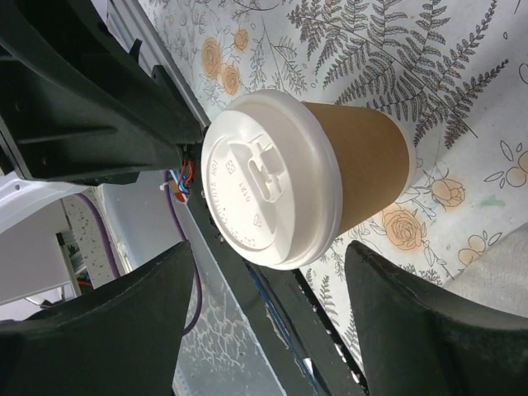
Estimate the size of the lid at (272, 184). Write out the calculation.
True span ≈ 8.5 cm
Edges: (245, 96), (298, 266)
Span in pixels = √((298 − 245)² + (266 − 96)²) = 178 px
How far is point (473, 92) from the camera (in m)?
0.180
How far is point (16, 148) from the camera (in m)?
0.177
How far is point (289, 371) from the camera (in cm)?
36.8
